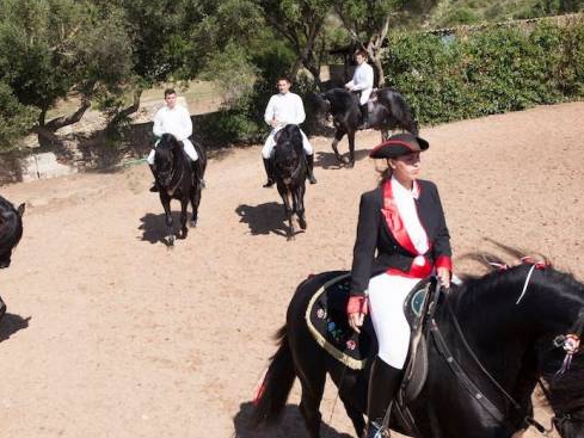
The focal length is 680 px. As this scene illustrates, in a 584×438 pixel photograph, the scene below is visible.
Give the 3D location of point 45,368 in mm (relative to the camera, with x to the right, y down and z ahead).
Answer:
(-2961, 1797, 8302)

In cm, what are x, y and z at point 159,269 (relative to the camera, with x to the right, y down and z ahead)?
(-217, 82, 1124)

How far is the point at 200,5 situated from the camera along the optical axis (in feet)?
61.9

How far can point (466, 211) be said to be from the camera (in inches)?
445

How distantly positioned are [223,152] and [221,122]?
1083 millimetres

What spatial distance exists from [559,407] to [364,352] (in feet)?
4.64

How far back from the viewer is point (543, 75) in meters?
19.0

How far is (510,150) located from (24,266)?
9961 mm

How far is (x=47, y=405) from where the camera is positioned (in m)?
7.40

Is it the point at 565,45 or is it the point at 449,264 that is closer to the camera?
the point at 449,264

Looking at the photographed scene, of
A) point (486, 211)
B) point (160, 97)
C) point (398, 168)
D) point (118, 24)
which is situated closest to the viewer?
point (398, 168)

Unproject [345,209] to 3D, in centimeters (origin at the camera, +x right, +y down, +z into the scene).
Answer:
(100, -18, 1269)

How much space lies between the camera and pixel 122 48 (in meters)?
18.3

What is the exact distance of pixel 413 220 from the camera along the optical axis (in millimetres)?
4489

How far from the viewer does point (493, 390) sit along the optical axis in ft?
12.8

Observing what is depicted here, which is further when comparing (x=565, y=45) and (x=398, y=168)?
(x=565, y=45)

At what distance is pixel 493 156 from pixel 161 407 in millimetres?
9677

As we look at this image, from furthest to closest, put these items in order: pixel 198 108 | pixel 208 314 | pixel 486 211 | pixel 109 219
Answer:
pixel 198 108
pixel 109 219
pixel 486 211
pixel 208 314

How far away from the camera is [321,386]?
17.3 ft

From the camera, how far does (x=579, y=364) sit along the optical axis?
10.9 feet

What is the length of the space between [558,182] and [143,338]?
7705 millimetres

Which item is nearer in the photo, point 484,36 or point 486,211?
point 486,211

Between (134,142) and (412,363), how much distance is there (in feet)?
58.3
